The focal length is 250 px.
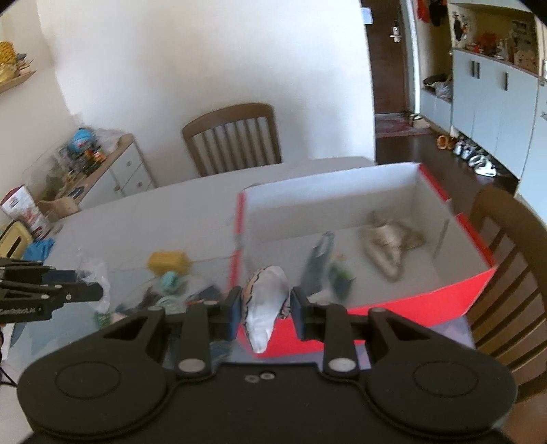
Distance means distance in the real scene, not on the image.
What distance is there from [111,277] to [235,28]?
1.122 meters

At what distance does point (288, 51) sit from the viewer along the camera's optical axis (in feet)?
3.161

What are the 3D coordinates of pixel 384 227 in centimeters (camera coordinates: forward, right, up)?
(33.5, 16.6, 0.6)

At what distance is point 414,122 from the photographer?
2.281m

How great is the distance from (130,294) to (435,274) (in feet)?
1.689

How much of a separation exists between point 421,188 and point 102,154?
52.07 inches

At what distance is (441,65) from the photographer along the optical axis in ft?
6.297

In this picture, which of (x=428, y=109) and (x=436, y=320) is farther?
(x=428, y=109)

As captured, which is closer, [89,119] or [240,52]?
[240,52]

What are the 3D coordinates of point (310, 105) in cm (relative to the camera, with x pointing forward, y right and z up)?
(115.2, 21.7, 63.9)

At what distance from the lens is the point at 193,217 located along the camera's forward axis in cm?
54.5

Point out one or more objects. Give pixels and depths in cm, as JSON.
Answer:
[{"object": "chair", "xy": [232, 136], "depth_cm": 120.7}, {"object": "open box", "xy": [342, 204], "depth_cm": 38.7}, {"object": "pouch", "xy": [318, 263], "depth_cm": 30.9}]

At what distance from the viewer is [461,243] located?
0.244m

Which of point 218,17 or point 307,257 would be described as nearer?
point 307,257

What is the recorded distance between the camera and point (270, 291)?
130 mm

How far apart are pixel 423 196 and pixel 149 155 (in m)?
1.387

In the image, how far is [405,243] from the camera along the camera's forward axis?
0.336 metres

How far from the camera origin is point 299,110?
3.856 feet
